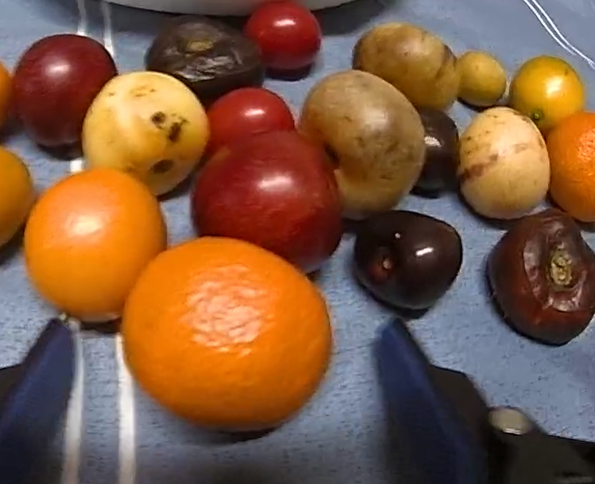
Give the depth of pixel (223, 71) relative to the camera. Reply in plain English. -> Pixel (223, 71) has a depth from the camera of 162 millimeters.
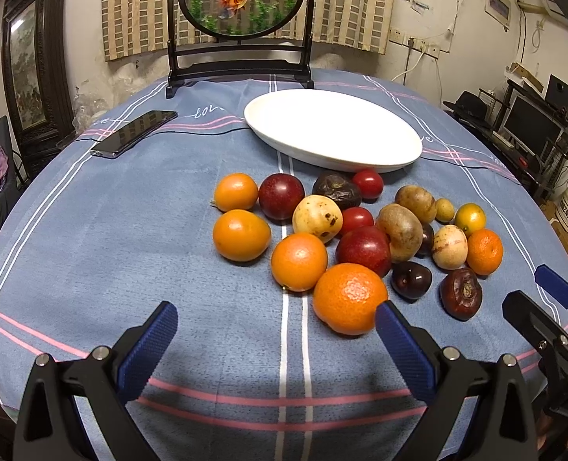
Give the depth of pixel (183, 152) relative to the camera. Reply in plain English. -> Pixel (183, 152) has a depth from the camera of 278 millimeters.
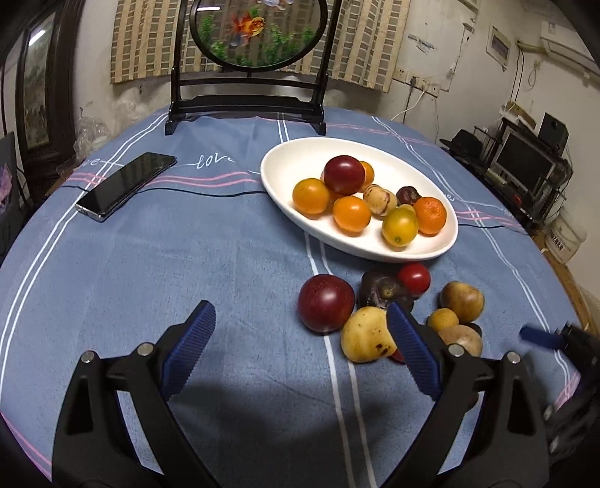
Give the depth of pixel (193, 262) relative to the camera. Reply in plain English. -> Pixel (193, 262) has a depth from the camera of 178 millimeters.
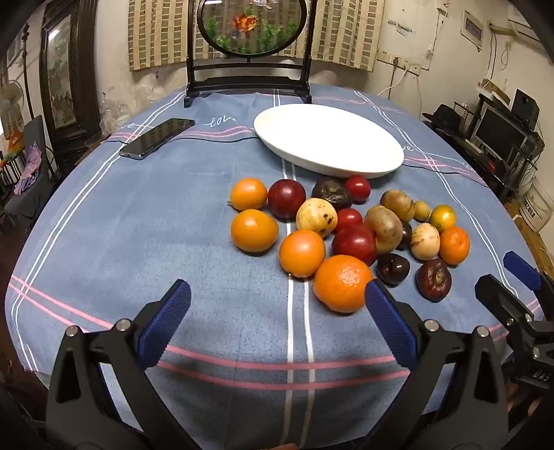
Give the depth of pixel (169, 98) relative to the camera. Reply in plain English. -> Pixel (169, 98) has a depth from the camera of 499 millimeters.
